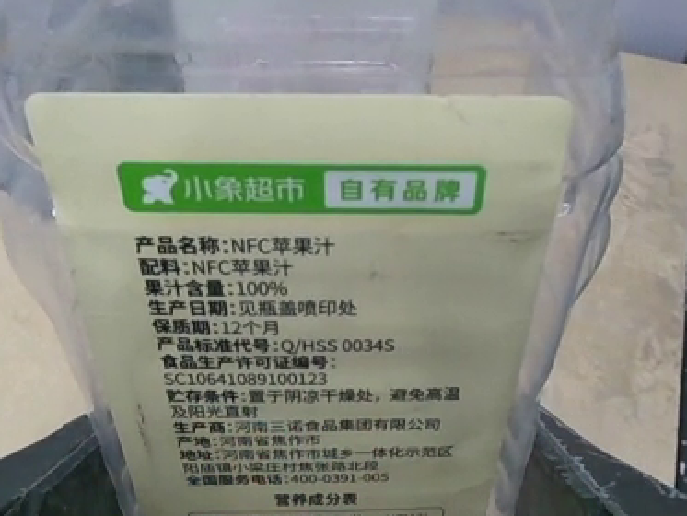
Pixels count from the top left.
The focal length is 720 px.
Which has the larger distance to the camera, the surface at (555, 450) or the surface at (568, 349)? The surface at (568, 349).
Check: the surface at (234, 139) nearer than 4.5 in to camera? Yep.
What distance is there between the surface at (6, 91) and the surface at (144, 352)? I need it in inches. About 1.2 in.
